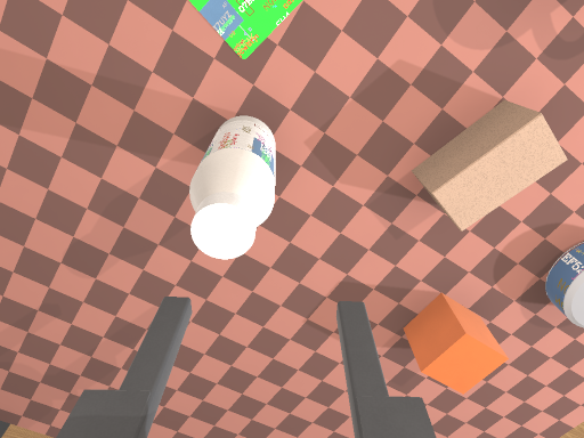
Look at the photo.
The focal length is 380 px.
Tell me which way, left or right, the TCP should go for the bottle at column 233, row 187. That's left.
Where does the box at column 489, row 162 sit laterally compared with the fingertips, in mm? Probably 149 mm right.
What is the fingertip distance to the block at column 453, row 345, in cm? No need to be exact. Looks like 22 cm.
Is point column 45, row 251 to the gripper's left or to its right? For point column 45, row 251, it's left.
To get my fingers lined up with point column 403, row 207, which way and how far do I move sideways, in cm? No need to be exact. Roughly 11 cm right.
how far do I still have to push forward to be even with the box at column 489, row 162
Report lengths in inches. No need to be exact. Approximately 4 in.
